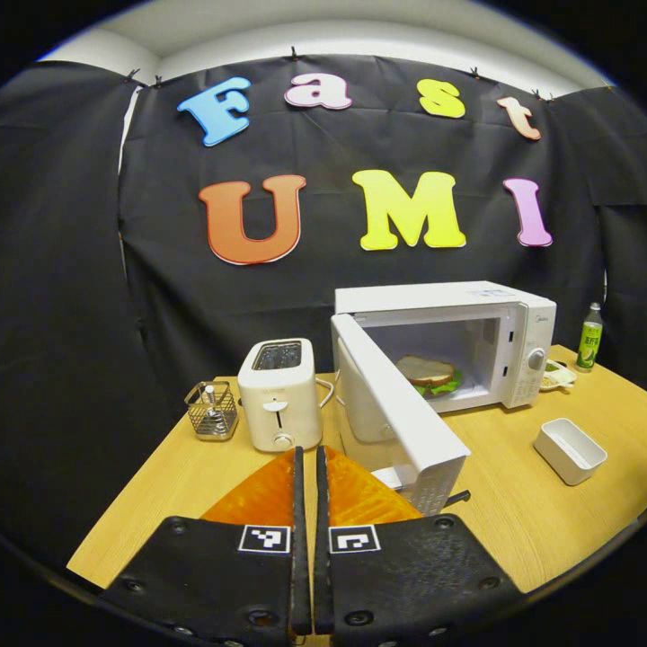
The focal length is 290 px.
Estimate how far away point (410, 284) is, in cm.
85.8
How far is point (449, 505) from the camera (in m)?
0.292
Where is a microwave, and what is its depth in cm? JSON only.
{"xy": [456, 342], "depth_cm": 62.2}
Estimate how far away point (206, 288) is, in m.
0.781
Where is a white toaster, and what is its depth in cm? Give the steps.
Position in the image: (280, 396)
Edge pixels: (242, 400), (317, 391)
Apparent span = sqrt((317 - 242)^2 + (400 - 391)^2) = 76 px
True span ≈ 11.7 cm
Depth = focal length * true span / apparent span = 290 * 11.7 / 76 = 44.6 cm
